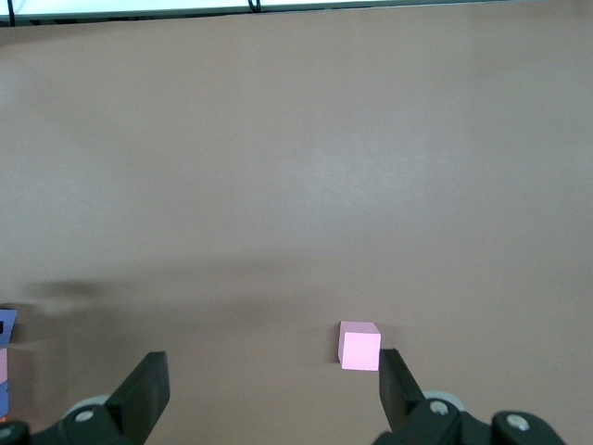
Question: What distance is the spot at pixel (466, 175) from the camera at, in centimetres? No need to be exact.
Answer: Approx. 63 centimetres.

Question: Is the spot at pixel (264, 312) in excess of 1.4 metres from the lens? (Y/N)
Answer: N.

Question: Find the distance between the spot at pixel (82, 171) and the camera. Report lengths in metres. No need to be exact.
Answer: Approx. 0.63 metres.

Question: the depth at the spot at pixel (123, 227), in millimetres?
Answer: Approx. 635 millimetres.

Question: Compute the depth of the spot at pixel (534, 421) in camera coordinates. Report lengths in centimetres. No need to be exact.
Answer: Approx. 9 centimetres.

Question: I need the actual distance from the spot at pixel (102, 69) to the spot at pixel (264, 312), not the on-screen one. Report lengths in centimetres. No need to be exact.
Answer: Approx. 52 centimetres.

